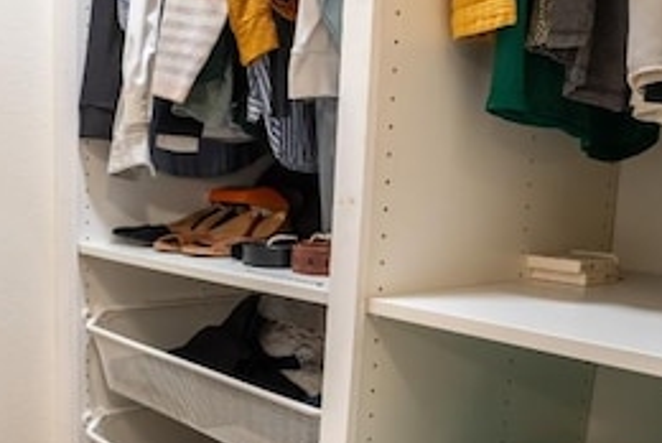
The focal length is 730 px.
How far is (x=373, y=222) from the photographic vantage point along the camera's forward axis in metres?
0.87

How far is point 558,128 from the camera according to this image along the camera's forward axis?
1.05 m

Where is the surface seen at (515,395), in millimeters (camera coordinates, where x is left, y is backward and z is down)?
(-246, -1096, 249)

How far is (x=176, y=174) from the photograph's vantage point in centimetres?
132

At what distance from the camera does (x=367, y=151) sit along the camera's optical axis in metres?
0.86

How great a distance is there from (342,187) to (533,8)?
0.27 metres

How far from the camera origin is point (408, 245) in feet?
2.99

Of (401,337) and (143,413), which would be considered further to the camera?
(143,413)

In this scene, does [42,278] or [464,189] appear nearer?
[464,189]

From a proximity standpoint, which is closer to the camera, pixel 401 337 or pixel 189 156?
pixel 401 337

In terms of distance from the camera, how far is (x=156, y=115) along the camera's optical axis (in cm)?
115

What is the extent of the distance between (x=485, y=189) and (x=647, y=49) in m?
0.28

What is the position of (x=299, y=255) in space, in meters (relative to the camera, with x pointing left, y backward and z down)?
(0.05, -1.01, 0.05)

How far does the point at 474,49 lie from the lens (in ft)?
3.18

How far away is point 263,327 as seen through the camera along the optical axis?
1.28m

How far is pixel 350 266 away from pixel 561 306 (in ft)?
0.75

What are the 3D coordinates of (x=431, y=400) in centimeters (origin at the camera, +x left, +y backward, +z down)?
(-12, -96, 23)

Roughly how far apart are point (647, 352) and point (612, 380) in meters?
0.58

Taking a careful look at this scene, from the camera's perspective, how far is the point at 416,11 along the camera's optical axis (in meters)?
0.89

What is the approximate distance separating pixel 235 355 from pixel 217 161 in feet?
1.20

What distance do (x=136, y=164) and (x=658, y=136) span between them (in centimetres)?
74
